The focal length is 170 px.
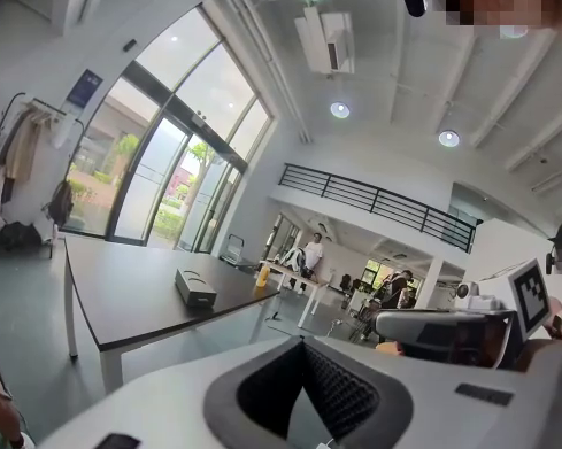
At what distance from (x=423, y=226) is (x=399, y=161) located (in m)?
2.16

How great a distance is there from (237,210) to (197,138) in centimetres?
198.8

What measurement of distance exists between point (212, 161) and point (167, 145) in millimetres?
1102

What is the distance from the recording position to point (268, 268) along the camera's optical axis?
4.220 feet

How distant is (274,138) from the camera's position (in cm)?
493.5

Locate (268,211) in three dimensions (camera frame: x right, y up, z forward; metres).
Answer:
(-0.424, 0.428, 5.849)

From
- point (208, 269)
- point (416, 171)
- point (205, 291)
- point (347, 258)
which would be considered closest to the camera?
point (205, 291)

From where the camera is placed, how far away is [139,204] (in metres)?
2.76

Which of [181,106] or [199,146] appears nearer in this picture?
[181,106]

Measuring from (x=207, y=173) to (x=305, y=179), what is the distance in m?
2.91

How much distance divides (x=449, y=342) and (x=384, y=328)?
0.07 metres

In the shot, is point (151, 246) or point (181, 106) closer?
point (181, 106)

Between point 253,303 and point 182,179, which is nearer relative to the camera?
point 253,303

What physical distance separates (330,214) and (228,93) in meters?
3.94

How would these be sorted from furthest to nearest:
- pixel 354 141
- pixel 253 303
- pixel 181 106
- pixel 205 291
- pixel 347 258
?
pixel 347 258, pixel 354 141, pixel 181 106, pixel 253 303, pixel 205 291

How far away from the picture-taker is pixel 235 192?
4685mm

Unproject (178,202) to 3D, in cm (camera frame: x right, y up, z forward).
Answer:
(-218.8, 50.7, 352.3)

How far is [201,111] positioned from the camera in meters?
3.18

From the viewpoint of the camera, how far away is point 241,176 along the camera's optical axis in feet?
15.59

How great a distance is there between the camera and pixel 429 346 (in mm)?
103

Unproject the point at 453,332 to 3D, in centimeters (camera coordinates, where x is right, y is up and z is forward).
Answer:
(15.8, -9.5, 9.5)

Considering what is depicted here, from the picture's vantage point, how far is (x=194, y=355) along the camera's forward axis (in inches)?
45.01

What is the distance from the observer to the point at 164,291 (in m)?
0.64
